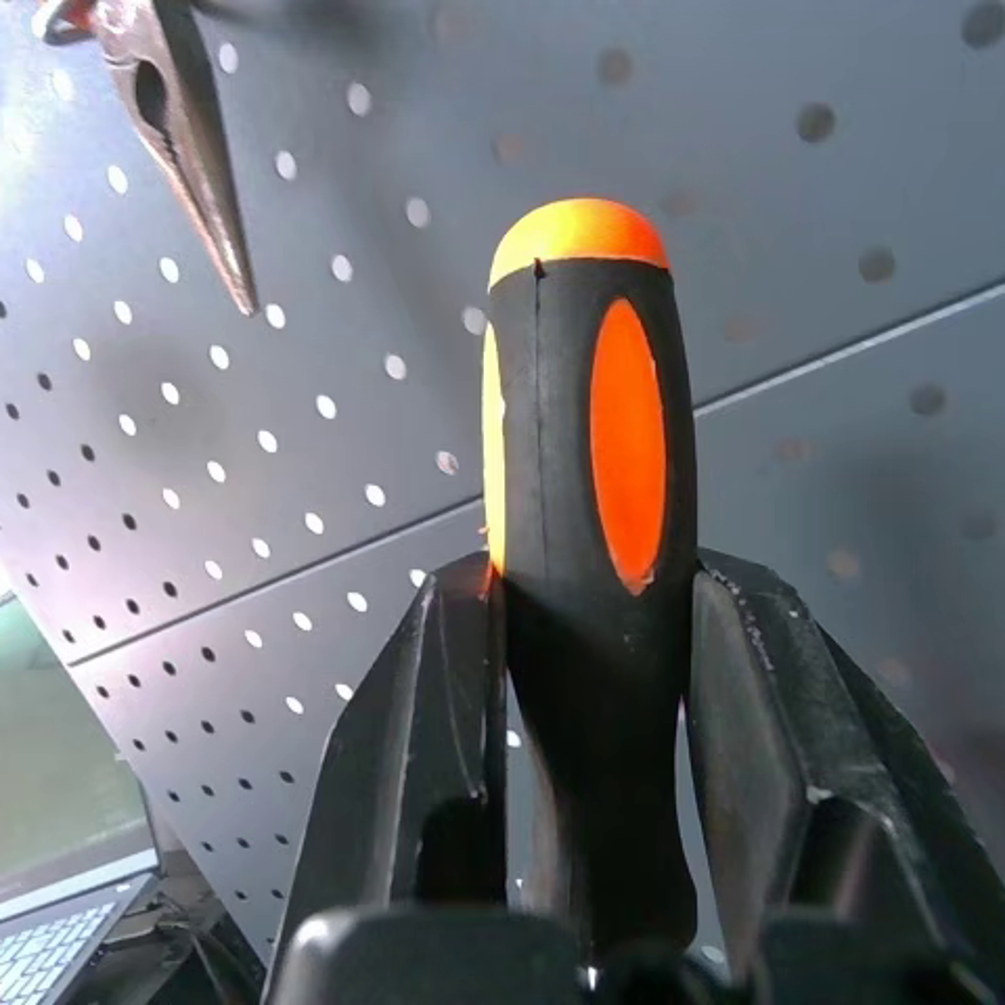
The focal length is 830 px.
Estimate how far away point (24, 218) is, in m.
0.231
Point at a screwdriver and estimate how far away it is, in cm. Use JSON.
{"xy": [587, 568], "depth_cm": 8.8}
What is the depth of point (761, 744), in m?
0.070
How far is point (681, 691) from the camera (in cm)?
9.0
